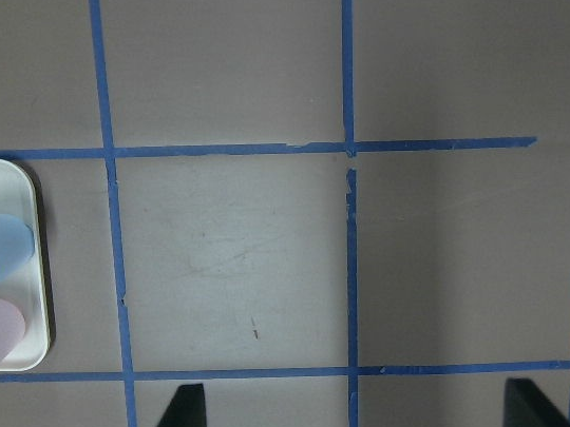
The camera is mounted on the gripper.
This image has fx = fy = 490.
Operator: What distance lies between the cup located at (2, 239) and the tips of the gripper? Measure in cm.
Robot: About 43 cm
